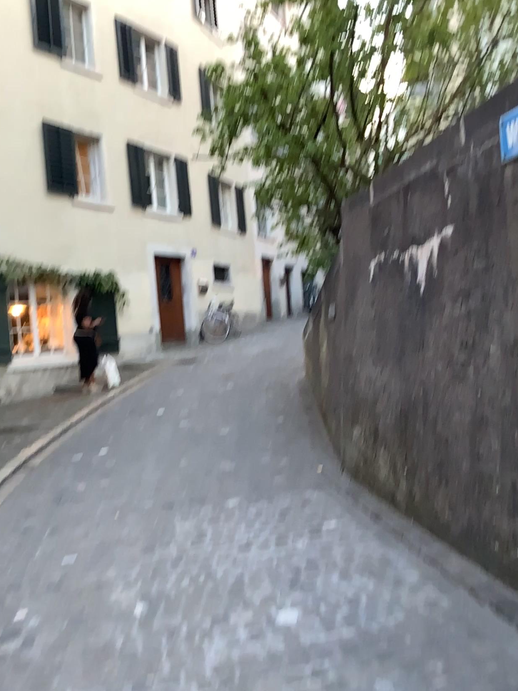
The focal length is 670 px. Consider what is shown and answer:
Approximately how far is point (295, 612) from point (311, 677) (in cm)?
56

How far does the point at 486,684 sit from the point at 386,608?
0.70 meters

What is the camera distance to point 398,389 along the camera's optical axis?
4191 millimetres

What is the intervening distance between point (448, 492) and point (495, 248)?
1.31 meters

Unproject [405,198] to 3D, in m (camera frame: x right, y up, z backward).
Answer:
(0.91, 0.92, -4.15)

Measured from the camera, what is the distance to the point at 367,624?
3.02m

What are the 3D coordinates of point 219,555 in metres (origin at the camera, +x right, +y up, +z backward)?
(-0.23, -1.25, -4.02)

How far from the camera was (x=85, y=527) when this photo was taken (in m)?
4.81

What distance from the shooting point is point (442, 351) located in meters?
3.68

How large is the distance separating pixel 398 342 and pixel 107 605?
7.49 feet

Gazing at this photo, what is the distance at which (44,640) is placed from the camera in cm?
318

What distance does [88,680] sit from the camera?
109 inches

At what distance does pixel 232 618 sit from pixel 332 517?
1.39 m

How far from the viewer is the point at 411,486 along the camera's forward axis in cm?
401

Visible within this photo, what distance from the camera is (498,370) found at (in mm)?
3176

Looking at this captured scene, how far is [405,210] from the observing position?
4.16 meters

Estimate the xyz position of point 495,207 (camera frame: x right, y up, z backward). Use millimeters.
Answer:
(1128, 657, -3179)
